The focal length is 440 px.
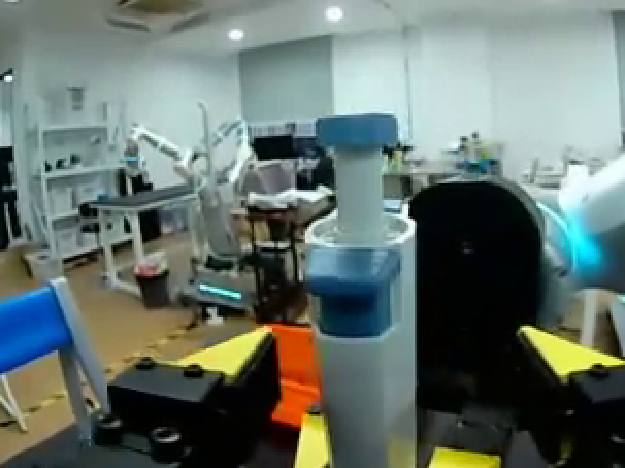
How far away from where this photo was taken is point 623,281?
10.55 inches

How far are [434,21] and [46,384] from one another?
5147 mm

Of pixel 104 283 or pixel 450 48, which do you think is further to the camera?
pixel 450 48

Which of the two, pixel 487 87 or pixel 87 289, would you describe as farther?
pixel 487 87

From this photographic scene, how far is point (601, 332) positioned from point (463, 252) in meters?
2.474

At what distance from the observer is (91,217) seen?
3.473m

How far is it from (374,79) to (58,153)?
13.264 feet

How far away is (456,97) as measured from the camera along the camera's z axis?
4723mm

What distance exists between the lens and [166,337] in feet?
8.694

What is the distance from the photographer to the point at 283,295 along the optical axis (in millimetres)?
2987

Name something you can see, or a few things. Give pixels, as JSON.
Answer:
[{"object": "pipette", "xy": [359, 421]}]

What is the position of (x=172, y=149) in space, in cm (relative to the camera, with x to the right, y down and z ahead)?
(-99.0, -55.4, 291.1)

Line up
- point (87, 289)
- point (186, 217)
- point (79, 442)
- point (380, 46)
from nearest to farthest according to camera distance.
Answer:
point (79, 442)
point (87, 289)
point (380, 46)
point (186, 217)

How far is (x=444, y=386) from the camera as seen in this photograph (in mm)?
174

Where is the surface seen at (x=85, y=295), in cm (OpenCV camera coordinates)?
(-194.1, 57.4, 335.9)

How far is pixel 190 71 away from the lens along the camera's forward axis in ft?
18.842

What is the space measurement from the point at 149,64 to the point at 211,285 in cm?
361.7

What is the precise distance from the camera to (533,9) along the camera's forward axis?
4.022 m
